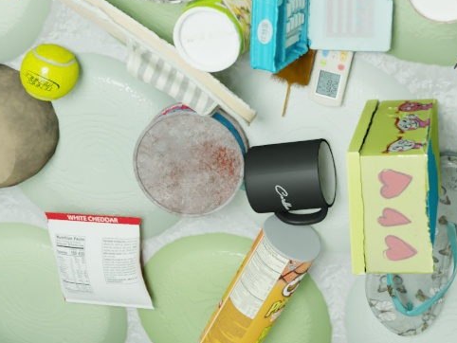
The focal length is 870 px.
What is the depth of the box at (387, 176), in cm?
87.2
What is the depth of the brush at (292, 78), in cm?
96.5
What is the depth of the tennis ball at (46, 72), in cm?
100.8
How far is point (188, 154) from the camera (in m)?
0.99
